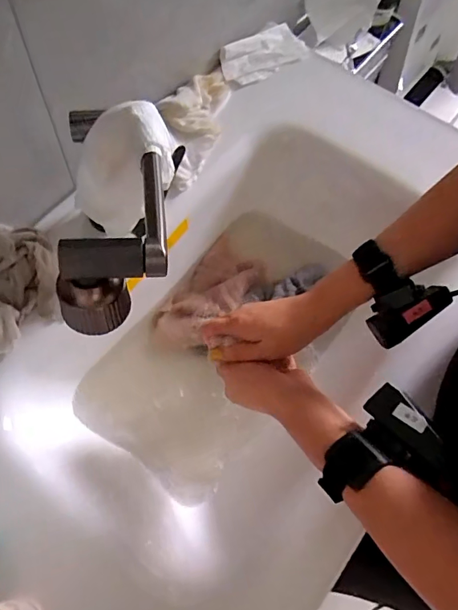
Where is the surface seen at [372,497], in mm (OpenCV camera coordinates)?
(100, 140, 330)

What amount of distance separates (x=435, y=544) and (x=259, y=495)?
203 millimetres

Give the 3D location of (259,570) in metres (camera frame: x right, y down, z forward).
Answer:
(0.024, 0.238, 0.397)

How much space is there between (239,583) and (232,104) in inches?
22.40

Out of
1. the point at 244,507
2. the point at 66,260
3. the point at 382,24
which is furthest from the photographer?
the point at 382,24

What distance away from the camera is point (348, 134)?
642 mm

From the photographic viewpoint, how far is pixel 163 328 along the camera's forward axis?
0.58 meters

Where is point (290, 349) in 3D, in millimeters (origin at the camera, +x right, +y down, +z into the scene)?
(55, 44, 436)

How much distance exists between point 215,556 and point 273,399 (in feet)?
0.53

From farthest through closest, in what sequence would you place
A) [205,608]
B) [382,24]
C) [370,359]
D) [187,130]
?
[382,24] → [187,130] → [370,359] → [205,608]

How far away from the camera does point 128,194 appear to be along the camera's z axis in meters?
0.42

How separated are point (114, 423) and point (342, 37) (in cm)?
70.4

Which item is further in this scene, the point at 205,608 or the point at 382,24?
the point at 382,24

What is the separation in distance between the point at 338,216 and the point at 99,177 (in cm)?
38.3

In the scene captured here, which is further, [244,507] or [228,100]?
[228,100]

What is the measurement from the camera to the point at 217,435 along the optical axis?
539mm

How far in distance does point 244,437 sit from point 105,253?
1.065 ft

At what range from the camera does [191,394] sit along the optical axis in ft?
1.84

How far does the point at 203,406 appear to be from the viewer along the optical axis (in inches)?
21.79

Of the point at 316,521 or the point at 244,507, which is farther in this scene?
the point at 244,507

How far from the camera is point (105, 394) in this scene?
1.799 ft

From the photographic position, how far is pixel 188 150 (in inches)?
22.71

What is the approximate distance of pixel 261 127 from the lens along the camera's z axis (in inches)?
24.38
